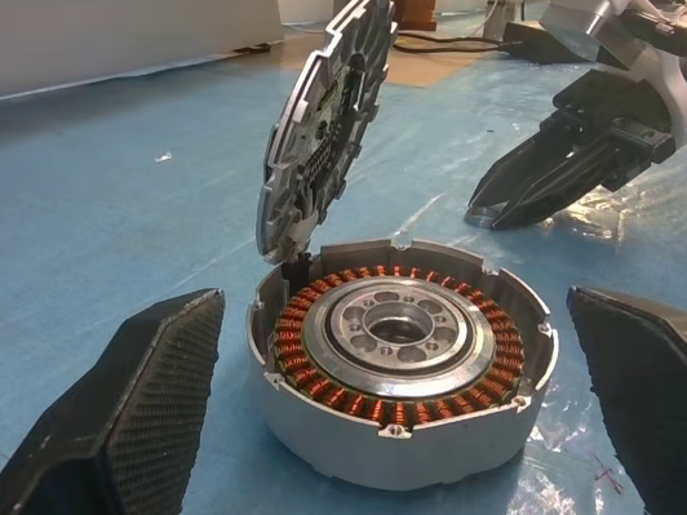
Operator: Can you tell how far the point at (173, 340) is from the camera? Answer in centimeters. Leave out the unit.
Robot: 7.8
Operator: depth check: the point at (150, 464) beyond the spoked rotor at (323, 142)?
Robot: no
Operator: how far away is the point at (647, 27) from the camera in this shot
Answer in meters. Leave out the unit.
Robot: 0.222
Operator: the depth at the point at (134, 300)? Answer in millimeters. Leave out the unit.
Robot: 216
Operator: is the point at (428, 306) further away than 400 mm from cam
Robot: no
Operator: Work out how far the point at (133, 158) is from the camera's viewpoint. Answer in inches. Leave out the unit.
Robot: 14.6
